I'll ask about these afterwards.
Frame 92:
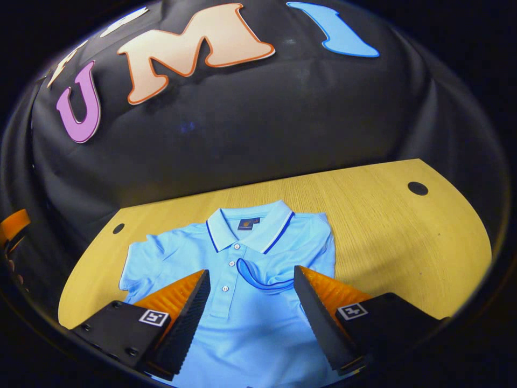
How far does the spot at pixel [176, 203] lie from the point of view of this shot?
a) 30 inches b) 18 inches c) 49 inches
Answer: b)
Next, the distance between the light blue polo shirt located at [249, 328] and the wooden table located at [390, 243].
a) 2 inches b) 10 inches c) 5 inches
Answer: b)
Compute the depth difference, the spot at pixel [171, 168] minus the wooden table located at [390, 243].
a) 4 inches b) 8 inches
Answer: b)
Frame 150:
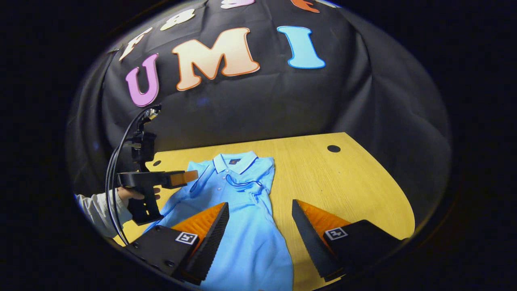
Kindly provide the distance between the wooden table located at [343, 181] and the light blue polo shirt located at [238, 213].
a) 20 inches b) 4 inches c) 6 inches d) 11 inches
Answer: d)
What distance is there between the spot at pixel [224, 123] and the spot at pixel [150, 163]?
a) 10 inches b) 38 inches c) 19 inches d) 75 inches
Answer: c)
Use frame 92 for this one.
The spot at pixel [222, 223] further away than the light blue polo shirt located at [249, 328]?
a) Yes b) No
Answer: a)
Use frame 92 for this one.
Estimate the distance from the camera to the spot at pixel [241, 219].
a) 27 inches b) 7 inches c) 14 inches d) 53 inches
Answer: c)
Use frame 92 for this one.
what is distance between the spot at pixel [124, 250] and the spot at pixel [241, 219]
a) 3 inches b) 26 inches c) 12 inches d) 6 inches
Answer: c)
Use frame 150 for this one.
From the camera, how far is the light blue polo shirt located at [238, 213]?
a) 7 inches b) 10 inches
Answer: b)
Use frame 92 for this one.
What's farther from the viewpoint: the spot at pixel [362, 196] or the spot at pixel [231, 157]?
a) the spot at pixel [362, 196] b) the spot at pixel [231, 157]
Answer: b)
